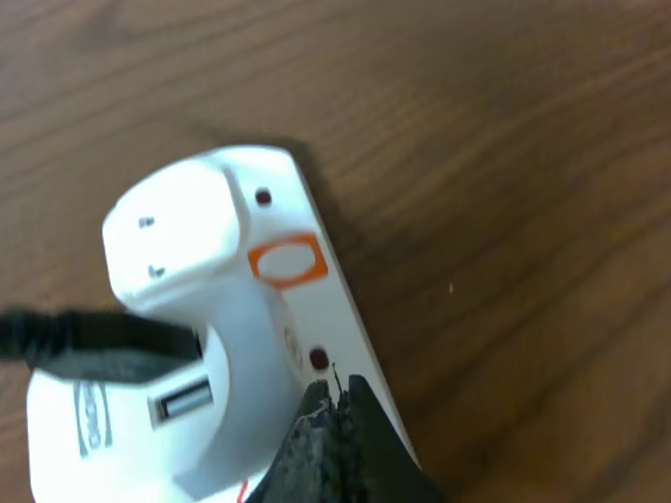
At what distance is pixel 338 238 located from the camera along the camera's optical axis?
0.162m

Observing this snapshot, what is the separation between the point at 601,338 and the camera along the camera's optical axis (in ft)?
0.435

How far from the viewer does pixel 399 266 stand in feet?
0.504

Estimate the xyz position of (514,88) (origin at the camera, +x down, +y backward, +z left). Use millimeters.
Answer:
(-59, -166, -65)

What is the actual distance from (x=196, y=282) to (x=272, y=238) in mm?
27

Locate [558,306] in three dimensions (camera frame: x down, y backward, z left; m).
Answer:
(0.016, -0.138, -0.067)

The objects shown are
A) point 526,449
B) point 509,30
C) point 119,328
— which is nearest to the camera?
point 119,328

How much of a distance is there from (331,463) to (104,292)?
146mm

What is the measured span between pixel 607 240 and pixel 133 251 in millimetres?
148

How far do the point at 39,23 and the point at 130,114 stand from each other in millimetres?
106

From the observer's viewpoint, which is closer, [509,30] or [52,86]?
[509,30]

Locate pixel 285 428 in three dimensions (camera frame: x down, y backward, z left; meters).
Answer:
(0.037, -0.095, 0.011)

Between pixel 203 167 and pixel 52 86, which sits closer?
pixel 203 167

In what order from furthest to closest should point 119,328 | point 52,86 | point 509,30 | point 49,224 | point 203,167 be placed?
point 52,86 → point 49,224 → point 509,30 → point 203,167 → point 119,328

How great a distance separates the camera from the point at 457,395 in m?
0.136

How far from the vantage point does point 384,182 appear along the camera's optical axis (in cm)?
16.5

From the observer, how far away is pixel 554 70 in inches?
6.47

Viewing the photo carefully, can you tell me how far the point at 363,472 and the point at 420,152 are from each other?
4.98 inches

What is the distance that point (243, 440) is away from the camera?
0.300ft

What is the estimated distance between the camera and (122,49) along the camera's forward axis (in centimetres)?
22.5

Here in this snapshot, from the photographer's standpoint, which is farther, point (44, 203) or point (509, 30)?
point (44, 203)

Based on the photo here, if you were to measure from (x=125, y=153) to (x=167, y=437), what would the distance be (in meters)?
0.150

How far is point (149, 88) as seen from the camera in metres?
0.211
